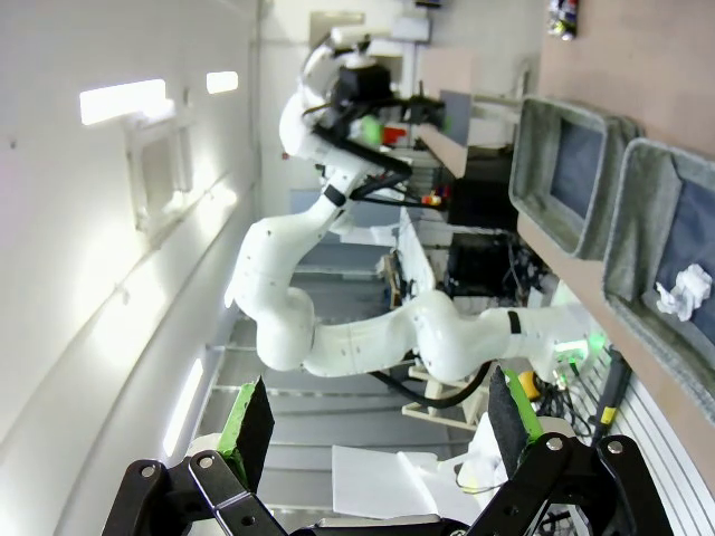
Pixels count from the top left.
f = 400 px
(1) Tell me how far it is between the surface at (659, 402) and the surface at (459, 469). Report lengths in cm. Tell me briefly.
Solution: About 85 cm apart.
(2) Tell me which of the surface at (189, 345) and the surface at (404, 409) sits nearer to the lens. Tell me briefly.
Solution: Looks like the surface at (404, 409).
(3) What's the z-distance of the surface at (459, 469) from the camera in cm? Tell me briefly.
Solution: Depth: 115 cm.
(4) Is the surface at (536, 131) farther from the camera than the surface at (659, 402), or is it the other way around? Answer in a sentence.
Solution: The surface at (536, 131) is further.
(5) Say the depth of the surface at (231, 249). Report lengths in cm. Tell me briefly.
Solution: 487 cm or so.
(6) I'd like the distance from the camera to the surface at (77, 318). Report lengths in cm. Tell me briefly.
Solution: 181 cm.
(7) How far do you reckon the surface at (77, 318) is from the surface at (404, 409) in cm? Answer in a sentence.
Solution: I get 205 cm.
